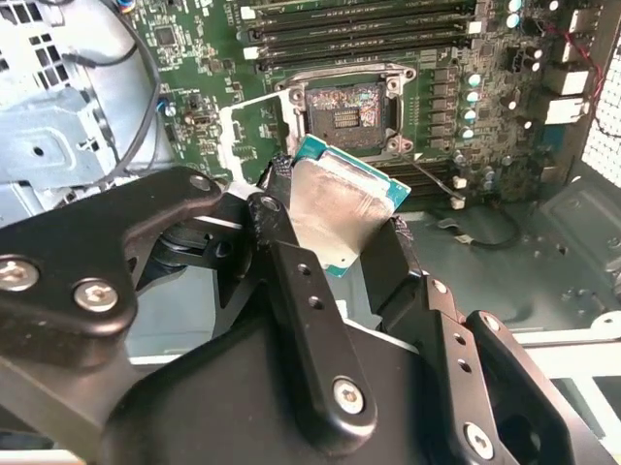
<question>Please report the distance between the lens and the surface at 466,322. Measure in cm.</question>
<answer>11.2 cm</answer>
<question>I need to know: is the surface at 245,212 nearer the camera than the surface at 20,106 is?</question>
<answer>yes</answer>
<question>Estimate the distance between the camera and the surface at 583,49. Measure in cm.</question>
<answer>25.1 cm</answer>
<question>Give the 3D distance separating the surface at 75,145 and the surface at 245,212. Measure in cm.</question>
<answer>17.2 cm</answer>
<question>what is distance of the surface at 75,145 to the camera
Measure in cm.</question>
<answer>22.6 cm</answer>
